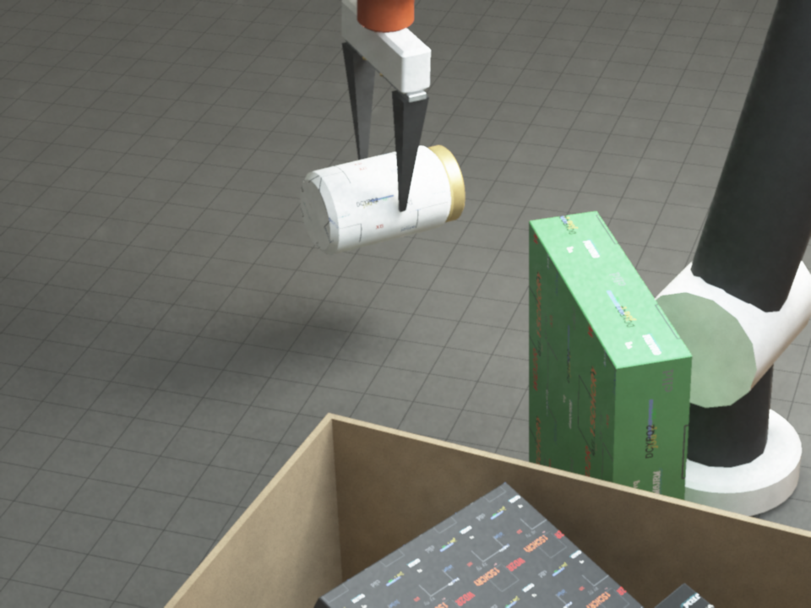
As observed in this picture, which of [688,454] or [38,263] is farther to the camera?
[38,263]

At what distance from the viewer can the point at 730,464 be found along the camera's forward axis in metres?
1.650

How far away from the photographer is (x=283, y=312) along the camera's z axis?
1950 millimetres

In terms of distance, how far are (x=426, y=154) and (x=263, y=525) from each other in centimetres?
52.6

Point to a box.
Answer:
[602,363]

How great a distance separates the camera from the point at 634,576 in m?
1.364

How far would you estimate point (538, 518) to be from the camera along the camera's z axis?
4.335ft

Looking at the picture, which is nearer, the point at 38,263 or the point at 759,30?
the point at 38,263

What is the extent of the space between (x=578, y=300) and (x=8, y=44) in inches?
52.65

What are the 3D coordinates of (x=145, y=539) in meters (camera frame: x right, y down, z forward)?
(-0.220, 0.199, 1.652)

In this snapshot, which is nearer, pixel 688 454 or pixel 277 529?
pixel 277 529

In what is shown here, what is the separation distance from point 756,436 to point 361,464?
39.7 cm

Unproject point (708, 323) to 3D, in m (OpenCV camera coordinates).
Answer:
(0.242, 0.016, 1.560)

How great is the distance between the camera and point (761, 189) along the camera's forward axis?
1492 millimetres

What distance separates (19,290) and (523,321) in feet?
1.708

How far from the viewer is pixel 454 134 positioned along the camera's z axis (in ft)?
7.441

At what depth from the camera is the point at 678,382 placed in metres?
1.344

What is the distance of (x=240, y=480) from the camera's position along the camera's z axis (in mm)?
1717
